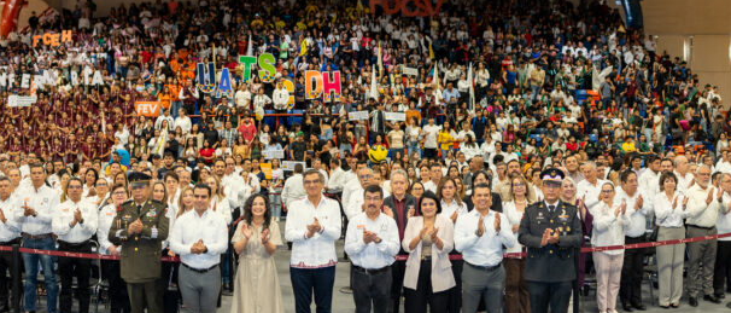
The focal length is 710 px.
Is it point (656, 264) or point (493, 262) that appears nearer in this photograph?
point (493, 262)

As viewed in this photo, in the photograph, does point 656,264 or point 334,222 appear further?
point 656,264

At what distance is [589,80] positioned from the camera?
2333cm

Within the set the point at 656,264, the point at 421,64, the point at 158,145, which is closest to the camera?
the point at 656,264

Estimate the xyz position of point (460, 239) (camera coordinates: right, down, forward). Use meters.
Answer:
(0.90, 0.79, 6.96)

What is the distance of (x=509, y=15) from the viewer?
2746 centimetres

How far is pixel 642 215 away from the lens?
9.11 metres

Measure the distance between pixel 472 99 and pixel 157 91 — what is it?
9.40m

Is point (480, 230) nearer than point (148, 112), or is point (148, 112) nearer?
point (480, 230)

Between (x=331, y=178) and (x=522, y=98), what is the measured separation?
10.9m

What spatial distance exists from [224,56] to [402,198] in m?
16.3

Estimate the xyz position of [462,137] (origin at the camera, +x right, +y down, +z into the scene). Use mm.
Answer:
(2500, -515, 18757)

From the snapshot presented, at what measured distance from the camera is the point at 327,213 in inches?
275

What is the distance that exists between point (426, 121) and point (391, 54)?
13.4 feet

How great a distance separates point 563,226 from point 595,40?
822 inches

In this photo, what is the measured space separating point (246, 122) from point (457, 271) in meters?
11.6

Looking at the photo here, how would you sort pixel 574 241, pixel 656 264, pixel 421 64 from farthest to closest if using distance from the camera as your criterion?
pixel 421 64, pixel 656 264, pixel 574 241

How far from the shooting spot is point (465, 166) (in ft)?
45.5

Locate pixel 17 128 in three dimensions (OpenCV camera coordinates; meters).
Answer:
(-10.72, -0.84, 21.30)

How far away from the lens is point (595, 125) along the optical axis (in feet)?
69.6

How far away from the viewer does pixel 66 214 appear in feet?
26.1

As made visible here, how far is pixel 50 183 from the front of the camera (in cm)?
999

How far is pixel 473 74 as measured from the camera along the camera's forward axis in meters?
22.4
